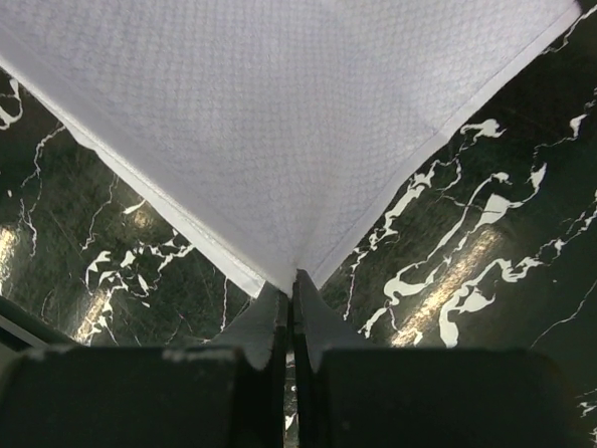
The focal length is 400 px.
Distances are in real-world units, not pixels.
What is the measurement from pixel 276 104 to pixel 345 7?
0.217 feet

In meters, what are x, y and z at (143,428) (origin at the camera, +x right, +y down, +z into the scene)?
(-0.012, 0.016, 0.030)

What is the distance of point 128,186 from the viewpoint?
258 mm

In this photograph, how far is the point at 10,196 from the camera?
0.270 m

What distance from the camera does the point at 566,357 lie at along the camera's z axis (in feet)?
0.846

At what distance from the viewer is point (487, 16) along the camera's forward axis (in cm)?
18.2

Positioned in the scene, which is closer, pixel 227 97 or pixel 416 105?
pixel 227 97

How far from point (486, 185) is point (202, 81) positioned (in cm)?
17.3

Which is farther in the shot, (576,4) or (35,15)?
(576,4)

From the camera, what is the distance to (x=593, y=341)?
253 millimetres

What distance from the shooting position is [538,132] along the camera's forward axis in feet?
0.728

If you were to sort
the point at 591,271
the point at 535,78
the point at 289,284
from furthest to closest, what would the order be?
the point at 591,271 → the point at 535,78 → the point at 289,284

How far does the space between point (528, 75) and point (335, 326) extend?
200 millimetres

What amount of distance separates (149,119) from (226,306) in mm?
169

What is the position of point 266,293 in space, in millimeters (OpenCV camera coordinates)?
(-9, 20, 115)

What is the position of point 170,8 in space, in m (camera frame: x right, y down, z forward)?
(-0.050, -0.084, 0.152)

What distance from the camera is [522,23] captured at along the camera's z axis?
0.183 metres

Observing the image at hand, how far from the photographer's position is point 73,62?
13.2 centimetres

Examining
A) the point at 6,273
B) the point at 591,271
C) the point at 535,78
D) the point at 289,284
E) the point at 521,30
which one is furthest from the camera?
the point at 6,273

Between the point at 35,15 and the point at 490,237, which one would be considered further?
the point at 490,237

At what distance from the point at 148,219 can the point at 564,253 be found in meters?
0.265

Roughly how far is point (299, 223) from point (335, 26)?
0.101 m

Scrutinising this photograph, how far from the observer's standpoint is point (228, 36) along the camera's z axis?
0.161 m
